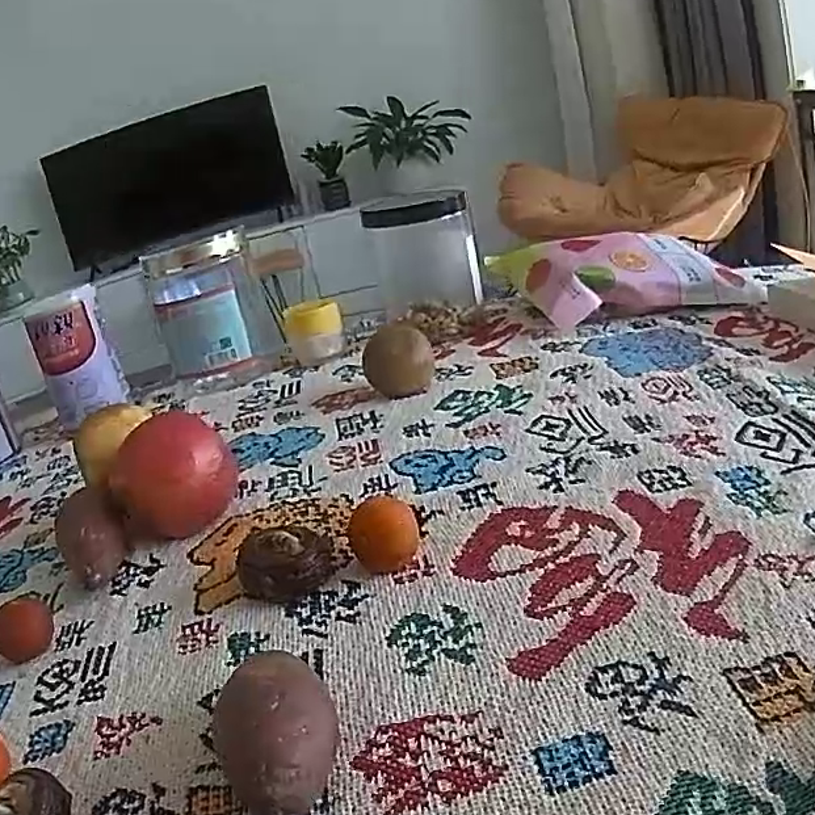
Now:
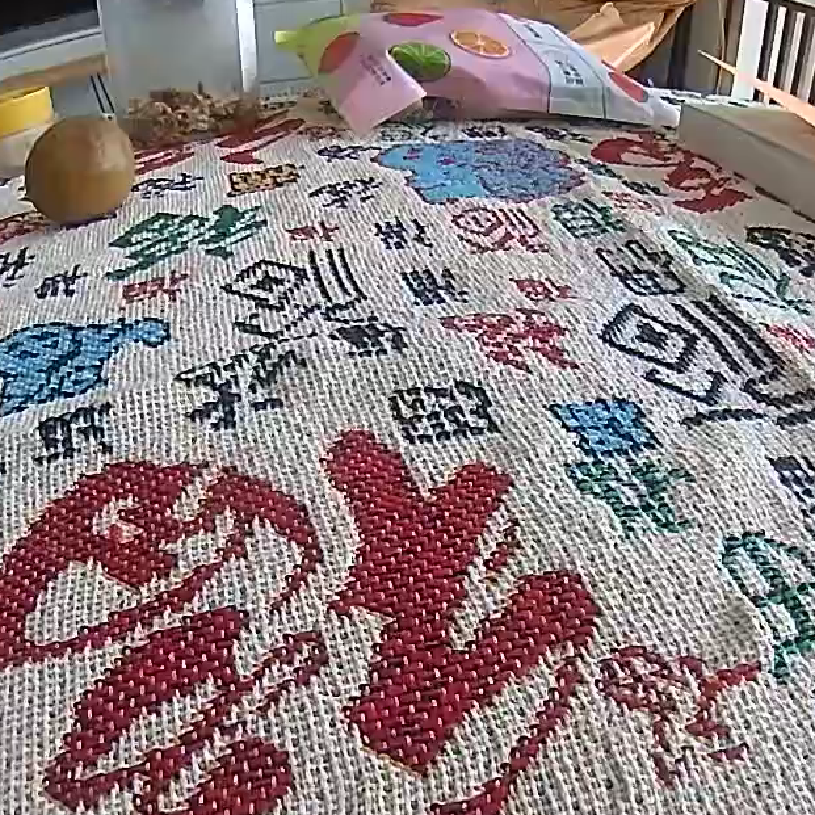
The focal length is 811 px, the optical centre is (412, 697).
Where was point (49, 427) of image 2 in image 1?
[464, 494]
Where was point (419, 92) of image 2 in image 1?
[597, 301]
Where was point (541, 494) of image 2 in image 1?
[718, 506]
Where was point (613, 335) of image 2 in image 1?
[741, 437]
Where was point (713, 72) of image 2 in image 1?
[800, 214]
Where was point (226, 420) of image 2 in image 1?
[558, 488]
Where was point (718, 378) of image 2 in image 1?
[798, 451]
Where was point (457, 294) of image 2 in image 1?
[656, 426]
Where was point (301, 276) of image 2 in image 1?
[567, 422]
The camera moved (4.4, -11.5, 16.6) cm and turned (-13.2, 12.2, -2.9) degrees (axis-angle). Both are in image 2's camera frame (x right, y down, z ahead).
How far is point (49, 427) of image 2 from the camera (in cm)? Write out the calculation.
Match in image 1: (464, 494)
Lens distortion: too large to triangulate
Depth ≈ 17.7 cm
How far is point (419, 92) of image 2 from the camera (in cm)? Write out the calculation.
Match in image 1: (597, 301)
Lens distortion: too large to triangulate
Depth ≈ 31.6 cm
